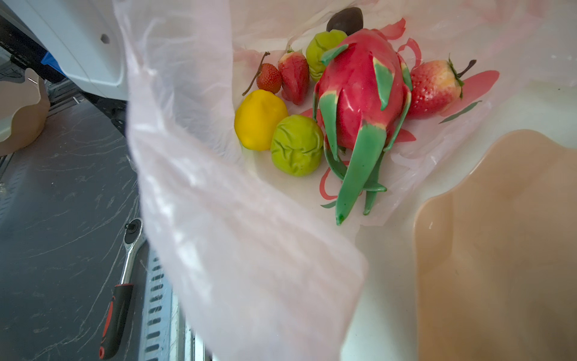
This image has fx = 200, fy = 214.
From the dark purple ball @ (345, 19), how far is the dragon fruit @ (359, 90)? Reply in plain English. 19.1cm or so.
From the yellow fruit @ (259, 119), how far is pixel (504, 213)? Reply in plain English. 25.5cm or so.
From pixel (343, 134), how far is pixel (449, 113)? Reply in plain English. 14.6cm or so.
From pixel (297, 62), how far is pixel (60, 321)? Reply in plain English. 44.4cm or so.
